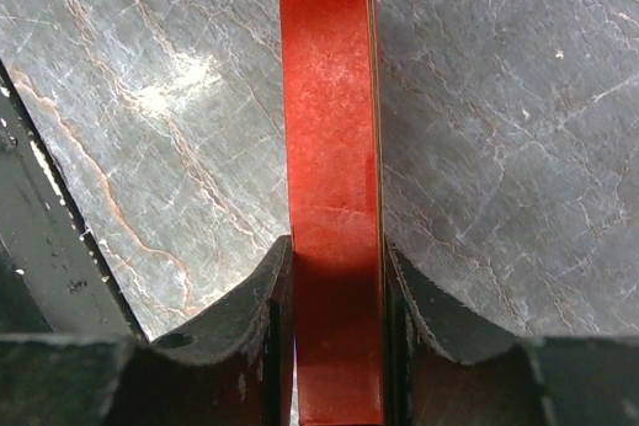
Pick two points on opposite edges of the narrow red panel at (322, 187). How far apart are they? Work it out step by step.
Actual size ≈ 2.3 cm
Endpoints: (288, 188), (379, 186)
Apparent size = √((379 - 288)² + (188 - 186)²) = 91 px
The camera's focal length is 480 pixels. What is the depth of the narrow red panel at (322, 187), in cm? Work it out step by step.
Distance = focal length × actual size / apparent size = 480 × 2.3 / 91 = 12.1 cm
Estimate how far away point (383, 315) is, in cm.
12.0
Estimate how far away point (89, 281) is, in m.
0.23
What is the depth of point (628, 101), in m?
0.19
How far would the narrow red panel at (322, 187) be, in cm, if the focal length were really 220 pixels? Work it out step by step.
Distance = focal length × actual size / apparent size = 220 × 2.3 / 91 = 5.6 cm
